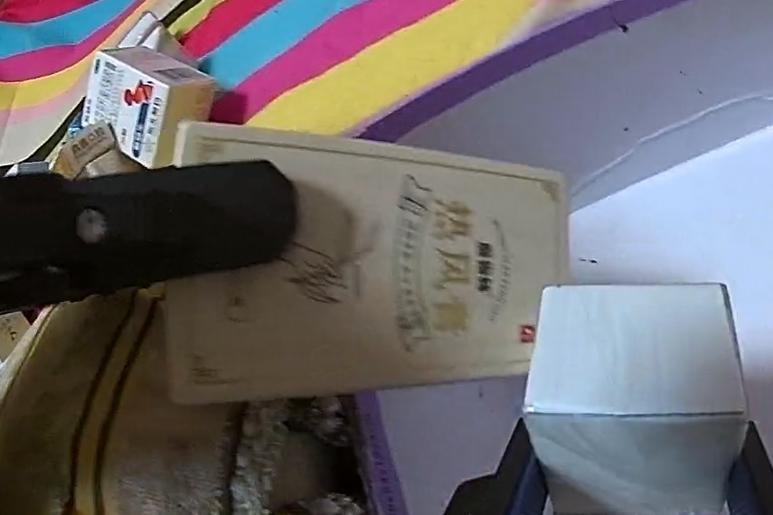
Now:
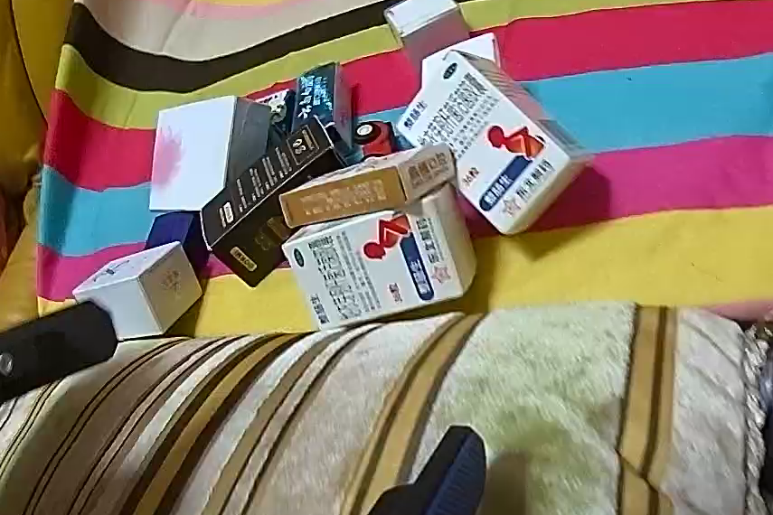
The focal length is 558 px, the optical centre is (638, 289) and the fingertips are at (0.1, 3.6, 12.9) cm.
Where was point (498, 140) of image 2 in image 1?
[130, 99]
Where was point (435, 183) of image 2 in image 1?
[98, 151]
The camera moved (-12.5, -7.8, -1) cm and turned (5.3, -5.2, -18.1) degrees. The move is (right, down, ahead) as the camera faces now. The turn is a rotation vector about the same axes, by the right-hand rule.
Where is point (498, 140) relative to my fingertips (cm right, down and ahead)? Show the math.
Same point in image 1: (130, 99)
Lens distortion: too large to triangulate
Depth ≈ 19.9 cm
Right of the camera ≈ -5.2 cm
Down from the camera ≈ -5.6 cm
From the fingertips = (right, down, depth) - fingertips = (-5.2, -5.6, 19.9) - (0.1, 3.6, 12.9) = (-5.3, -9.2, 7.0) cm
Between the fingers? no
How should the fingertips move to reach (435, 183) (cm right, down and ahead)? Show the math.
Same point in image 1: (98, 151)
Lens distortion: too large to triangulate
Depth ≈ 19.2 cm
Right of the camera ≈ -7.4 cm
Down from the camera ≈ -3.9 cm
From the fingertips = (right, down, depth) - fingertips = (-7.4, -3.9, 19.2) - (0.1, 3.6, 12.9) = (-7.5, -7.5, 6.3) cm
Between the fingers? no
